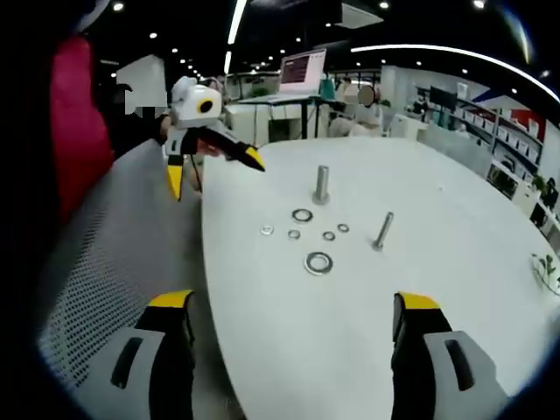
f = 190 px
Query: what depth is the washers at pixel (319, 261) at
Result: 228 mm
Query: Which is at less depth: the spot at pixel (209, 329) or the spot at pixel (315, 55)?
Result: The spot at pixel (209, 329)
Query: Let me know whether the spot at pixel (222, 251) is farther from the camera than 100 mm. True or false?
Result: True
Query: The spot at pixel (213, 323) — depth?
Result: 163 mm
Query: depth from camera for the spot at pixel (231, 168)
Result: 470 mm
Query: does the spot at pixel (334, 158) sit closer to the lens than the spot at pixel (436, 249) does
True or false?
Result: False
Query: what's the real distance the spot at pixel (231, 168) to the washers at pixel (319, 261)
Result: 356 mm
